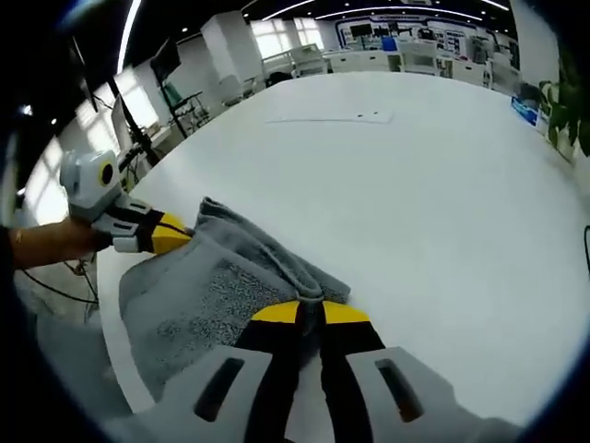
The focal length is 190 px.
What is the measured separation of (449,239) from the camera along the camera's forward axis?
13.5 centimetres

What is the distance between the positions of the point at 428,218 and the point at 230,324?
18.4 cm

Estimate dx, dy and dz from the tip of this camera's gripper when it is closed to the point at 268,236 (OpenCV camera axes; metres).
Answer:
(-0.040, -0.039, 0.023)

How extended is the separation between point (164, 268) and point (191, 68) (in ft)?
17.220

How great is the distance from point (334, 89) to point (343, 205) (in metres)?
0.525

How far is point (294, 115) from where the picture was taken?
41.6cm

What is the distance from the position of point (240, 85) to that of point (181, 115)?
1481mm

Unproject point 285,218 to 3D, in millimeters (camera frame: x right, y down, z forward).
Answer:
(-20, 3, 203)

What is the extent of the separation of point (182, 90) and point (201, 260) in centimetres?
504.1

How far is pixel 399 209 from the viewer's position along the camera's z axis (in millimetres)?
171

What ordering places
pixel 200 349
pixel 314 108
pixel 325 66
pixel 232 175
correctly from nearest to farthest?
pixel 200 349 < pixel 232 175 < pixel 314 108 < pixel 325 66

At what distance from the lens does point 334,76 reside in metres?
0.723

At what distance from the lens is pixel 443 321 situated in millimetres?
96

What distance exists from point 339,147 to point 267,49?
5.660 metres

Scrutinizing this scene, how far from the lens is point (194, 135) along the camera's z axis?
2.140ft

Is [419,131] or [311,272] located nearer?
[311,272]

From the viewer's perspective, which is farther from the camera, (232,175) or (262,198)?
(232,175)

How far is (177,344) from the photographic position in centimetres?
9.8

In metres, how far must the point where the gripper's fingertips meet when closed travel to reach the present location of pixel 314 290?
0.014

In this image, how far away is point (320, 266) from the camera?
0.157m

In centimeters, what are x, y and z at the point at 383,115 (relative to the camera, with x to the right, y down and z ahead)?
(14.9, -18.7, 31.2)

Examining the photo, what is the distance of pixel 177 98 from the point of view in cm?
129.4

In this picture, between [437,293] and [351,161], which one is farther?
[351,161]

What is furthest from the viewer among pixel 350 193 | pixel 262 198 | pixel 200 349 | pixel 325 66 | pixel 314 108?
pixel 325 66

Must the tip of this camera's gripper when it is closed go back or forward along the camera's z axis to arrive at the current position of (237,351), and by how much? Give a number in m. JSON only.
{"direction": "back", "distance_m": 0.070}

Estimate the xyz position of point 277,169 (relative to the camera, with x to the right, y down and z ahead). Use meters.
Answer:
(-0.040, -0.065, 0.272)

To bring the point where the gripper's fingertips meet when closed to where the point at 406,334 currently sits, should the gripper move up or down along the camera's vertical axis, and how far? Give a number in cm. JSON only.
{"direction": "down", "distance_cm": 2.6}
